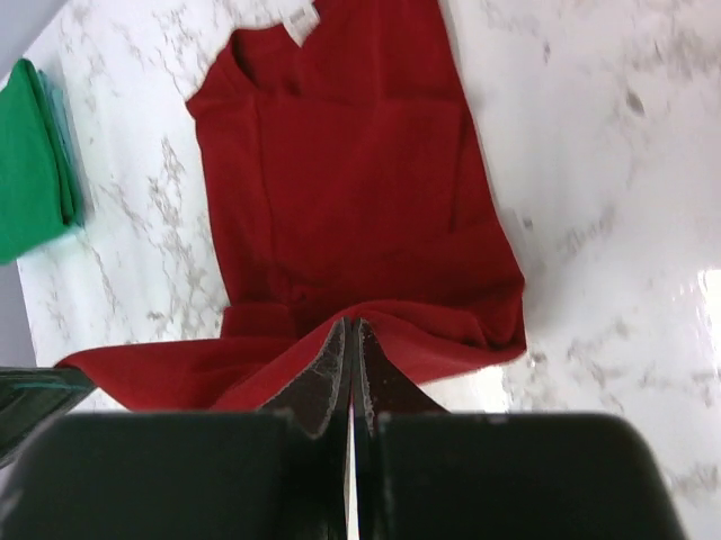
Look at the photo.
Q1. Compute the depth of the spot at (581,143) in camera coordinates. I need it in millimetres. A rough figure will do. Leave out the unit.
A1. 241

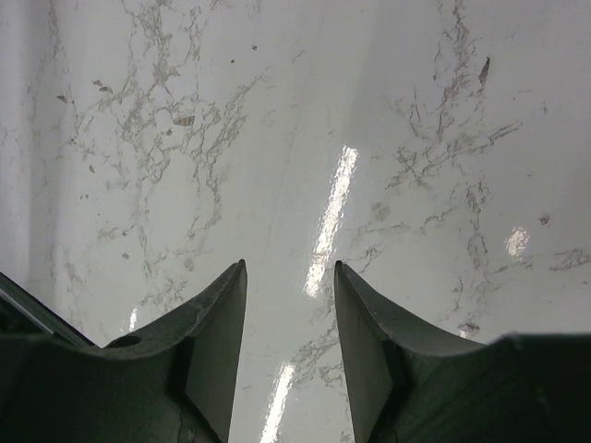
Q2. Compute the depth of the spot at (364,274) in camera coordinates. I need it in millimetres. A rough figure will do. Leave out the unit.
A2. 267

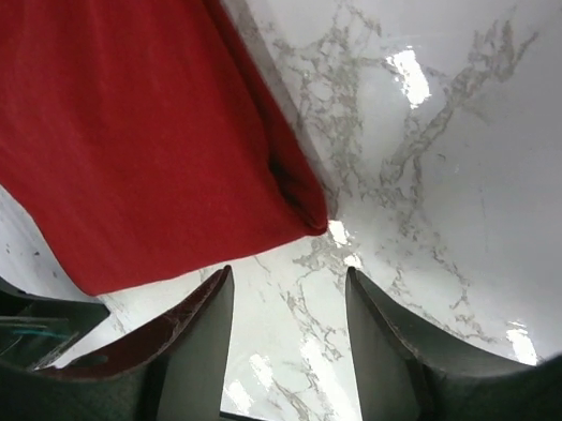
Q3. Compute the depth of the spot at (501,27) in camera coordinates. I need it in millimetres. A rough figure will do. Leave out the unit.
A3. 101

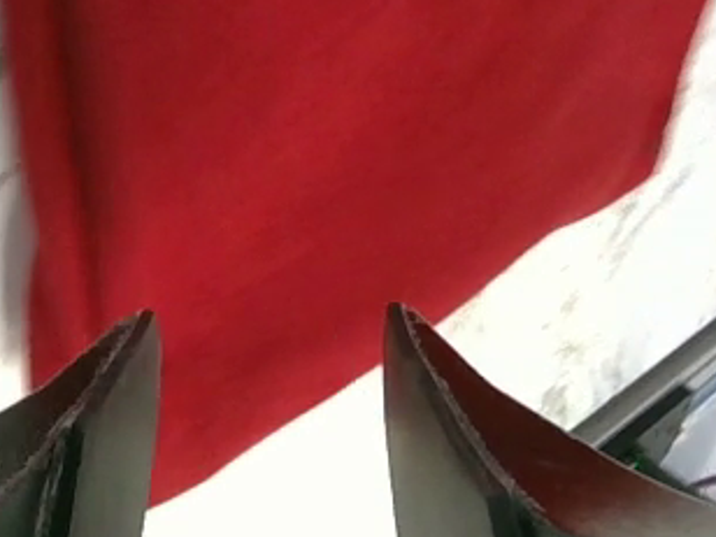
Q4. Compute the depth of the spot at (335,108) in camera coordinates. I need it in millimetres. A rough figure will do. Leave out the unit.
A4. 206

